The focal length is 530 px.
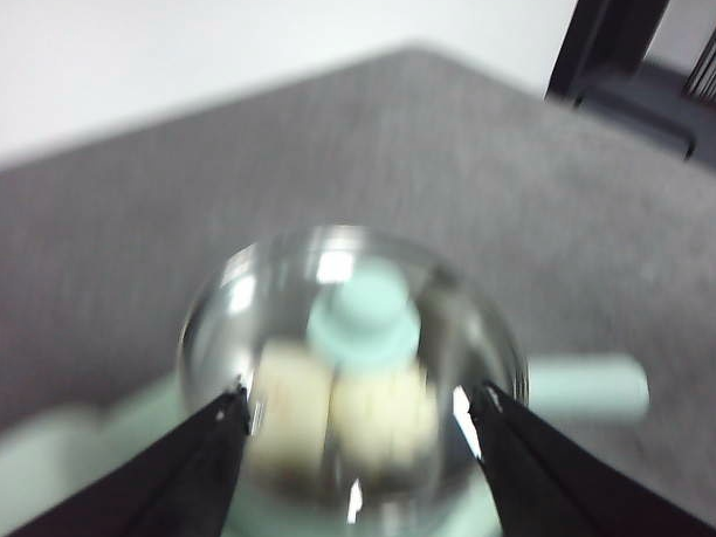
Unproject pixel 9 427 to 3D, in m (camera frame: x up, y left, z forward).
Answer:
(-0.103, 0.224, 0.344)

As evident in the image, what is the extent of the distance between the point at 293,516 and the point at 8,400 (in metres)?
0.263

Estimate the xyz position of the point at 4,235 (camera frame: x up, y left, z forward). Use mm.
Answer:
(28, 307, 466)

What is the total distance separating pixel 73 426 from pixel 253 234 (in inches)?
10.57

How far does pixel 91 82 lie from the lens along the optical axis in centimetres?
55.9

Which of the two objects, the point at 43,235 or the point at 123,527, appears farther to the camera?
the point at 43,235

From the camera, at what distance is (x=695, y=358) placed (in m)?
0.465

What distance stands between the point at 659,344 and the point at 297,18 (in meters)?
0.577

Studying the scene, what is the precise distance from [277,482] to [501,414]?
139mm

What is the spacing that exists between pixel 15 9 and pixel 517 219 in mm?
517

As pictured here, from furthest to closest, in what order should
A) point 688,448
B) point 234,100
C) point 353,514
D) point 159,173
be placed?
point 234,100, point 159,173, point 688,448, point 353,514

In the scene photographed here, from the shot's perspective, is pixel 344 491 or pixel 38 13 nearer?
pixel 344 491

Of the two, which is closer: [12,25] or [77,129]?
[12,25]

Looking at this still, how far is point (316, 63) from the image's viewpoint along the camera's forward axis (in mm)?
775

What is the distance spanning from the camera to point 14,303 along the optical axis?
0.415 m

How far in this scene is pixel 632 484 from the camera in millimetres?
78

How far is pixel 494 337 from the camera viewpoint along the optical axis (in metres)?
0.257

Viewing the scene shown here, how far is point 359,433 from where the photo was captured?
23.8 centimetres

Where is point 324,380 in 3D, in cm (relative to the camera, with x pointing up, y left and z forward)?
(-5.5, 1.6, 25.9)

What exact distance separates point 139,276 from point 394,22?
0.612 meters

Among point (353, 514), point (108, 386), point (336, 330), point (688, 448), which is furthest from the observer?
point (688, 448)

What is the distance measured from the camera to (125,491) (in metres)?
0.079

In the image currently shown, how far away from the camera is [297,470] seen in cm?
22.8
